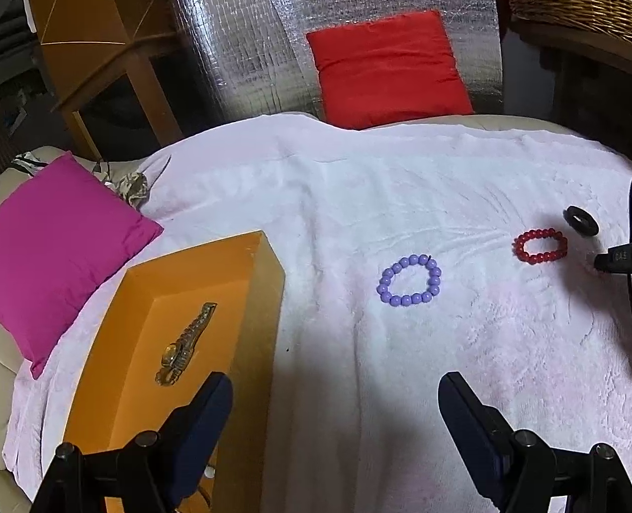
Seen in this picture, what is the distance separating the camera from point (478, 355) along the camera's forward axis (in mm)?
205

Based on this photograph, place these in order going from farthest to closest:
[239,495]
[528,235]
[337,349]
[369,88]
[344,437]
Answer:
[369,88] > [528,235] > [337,349] > [344,437] > [239,495]

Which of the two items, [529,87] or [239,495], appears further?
[529,87]

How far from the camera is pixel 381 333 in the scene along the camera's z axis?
24.8 cm

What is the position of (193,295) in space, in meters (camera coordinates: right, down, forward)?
(-0.150, 0.044, 0.354)

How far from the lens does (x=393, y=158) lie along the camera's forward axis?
481mm

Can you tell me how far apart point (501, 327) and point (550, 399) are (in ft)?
0.24

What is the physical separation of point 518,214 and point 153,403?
0.45 metres

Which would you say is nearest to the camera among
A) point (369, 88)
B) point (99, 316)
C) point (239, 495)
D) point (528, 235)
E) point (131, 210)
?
point (239, 495)

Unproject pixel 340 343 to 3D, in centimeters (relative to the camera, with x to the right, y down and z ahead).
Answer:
(2.1, 7.4, 25.3)

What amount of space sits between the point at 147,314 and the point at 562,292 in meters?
0.47

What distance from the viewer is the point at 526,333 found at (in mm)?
203

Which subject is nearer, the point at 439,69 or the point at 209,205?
the point at 209,205

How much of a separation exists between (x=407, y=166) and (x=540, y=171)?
0.695 feet

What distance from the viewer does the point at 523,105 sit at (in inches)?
32.44

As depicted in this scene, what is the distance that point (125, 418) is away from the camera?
0.827 ft

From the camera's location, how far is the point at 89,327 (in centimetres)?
40.4

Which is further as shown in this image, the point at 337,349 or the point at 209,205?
the point at 209,205

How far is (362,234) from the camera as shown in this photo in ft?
1.14

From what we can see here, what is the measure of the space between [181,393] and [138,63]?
945mm

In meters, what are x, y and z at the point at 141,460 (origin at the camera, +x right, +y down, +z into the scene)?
(-0.046, 0.050, 0.056)

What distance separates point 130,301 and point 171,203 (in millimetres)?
349

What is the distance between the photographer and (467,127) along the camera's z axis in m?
0.58
